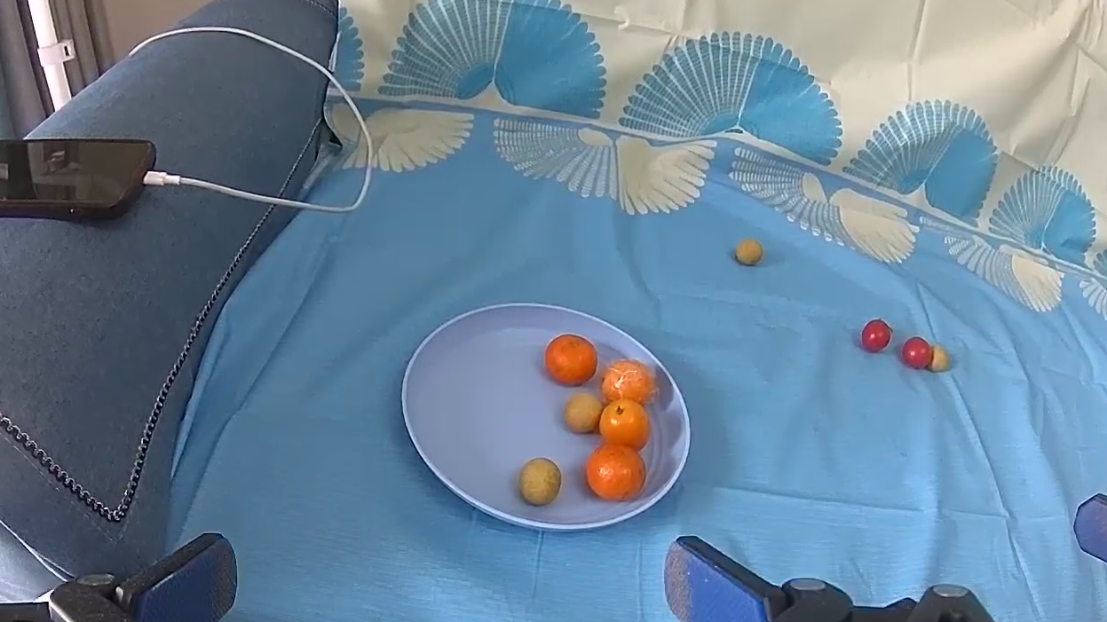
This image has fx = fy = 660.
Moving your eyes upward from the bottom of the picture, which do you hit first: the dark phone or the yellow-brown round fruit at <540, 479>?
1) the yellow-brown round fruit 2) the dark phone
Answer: 1)
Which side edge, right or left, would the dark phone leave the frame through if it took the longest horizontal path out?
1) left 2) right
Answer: 2)
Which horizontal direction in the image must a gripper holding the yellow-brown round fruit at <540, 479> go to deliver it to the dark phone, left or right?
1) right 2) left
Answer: 2)
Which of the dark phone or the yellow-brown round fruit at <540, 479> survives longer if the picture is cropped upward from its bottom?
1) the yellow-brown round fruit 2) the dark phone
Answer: 2)
